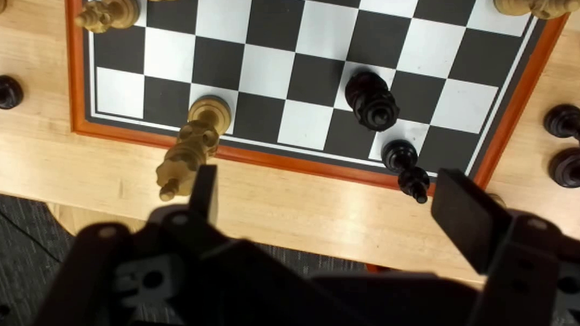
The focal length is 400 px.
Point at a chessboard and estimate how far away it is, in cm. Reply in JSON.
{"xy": [265, 70], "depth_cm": 32.1}
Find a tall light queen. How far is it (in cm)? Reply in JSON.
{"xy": [195, 148], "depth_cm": 26.2}
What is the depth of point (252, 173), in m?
0.387
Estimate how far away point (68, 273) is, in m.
0.091
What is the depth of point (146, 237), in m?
0.113
